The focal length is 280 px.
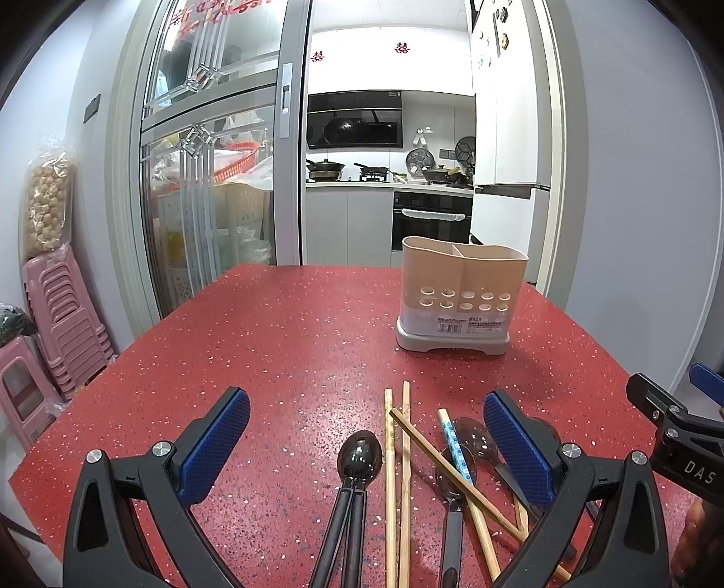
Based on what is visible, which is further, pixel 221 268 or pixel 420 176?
pixel 420 176

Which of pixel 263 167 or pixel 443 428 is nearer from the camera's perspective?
pixel 443 428

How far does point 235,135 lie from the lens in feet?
1.99

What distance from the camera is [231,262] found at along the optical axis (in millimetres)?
817

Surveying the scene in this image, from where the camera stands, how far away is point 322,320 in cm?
42.3

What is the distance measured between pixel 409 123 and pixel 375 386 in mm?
2481

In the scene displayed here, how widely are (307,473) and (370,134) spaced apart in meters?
2.57

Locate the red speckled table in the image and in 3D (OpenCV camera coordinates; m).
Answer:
[272, 344], at (-0.123, 0.046, 0.354)

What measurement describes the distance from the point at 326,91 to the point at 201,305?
2.10 meters

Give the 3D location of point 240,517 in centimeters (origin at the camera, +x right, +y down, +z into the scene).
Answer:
(-8.7, 14.6, 14.1)

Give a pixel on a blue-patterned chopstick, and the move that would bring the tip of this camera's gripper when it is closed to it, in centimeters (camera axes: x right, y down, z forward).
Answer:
(455,448), offset (6.9, 7.2, 5.7)

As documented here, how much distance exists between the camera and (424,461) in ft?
0.65

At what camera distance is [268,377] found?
0.951ft

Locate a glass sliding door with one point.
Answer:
[204,181]

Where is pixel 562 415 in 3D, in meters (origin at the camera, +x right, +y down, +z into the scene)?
(0.208, 0.112, 0.226)

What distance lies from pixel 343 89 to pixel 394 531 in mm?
2414

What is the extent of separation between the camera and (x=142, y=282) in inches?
32.92

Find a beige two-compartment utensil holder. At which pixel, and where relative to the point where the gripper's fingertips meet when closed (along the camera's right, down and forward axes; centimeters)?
(462,294), offset (11.1, -5.2, 17.5)

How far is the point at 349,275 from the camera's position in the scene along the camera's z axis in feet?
2.04

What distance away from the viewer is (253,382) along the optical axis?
28.1cm
